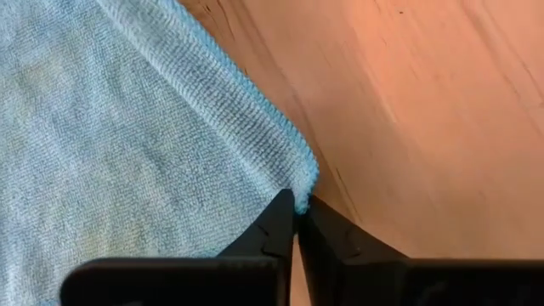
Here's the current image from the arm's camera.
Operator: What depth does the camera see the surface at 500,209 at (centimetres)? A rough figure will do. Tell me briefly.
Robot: Close to 11 cm.
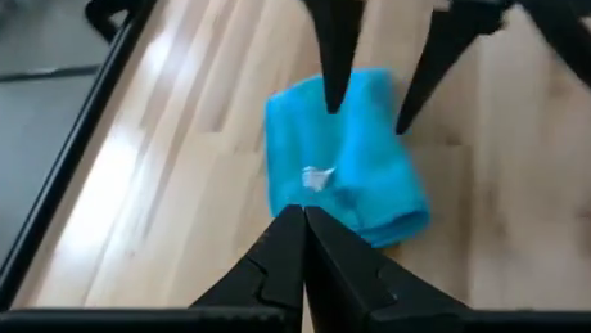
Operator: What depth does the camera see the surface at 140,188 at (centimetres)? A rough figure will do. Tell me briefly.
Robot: Close to 41 cm.
